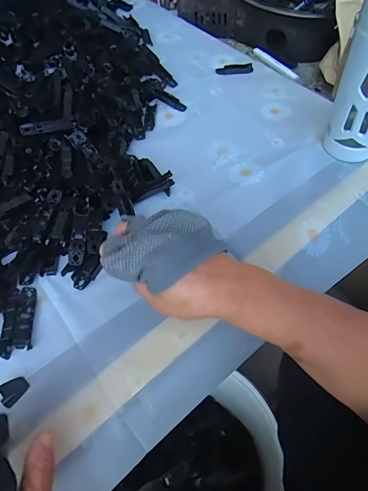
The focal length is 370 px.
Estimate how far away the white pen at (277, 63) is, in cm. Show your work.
Opposite edges: (252, 49), (298, 80)
Actual size across the view ≈ 12.8 cm
Size in pixels = sqrt((298 - 252)^2 + (80 - 49)^2) = 55 px
Distance = focal length * actual size / size in pixels = 370 * 12.8 / 55 = 86.1 cm
